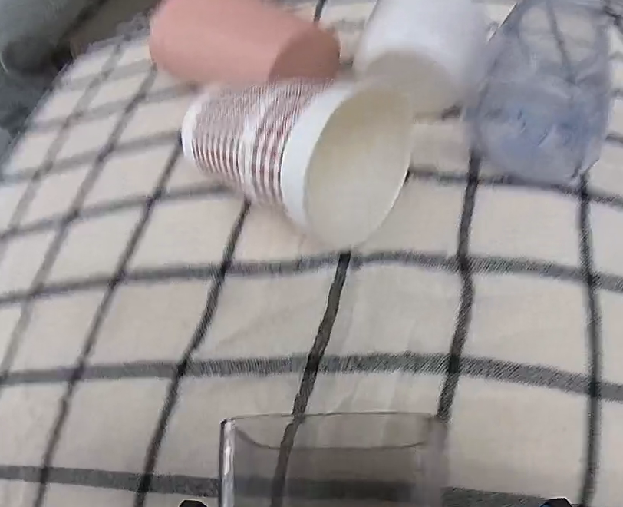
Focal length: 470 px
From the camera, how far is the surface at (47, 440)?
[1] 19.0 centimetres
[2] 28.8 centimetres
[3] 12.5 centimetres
1
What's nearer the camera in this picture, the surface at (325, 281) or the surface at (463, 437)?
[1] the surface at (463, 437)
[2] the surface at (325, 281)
1
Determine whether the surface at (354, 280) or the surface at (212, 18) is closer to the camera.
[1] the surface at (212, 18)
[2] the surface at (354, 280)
2
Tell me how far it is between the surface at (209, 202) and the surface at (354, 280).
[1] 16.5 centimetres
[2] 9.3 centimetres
2
